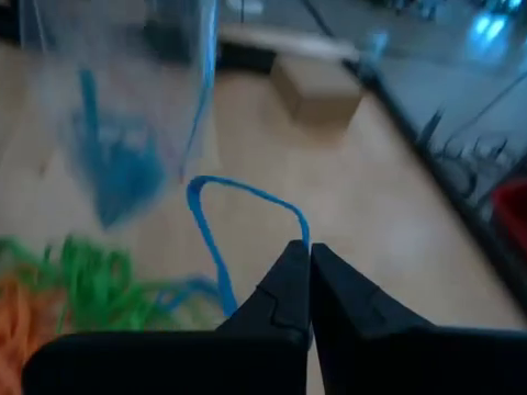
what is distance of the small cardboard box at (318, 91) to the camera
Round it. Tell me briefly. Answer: The camera is separated from the small cardboard box at (318, 91) by 50 centimeters.
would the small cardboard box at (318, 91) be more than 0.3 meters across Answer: No.
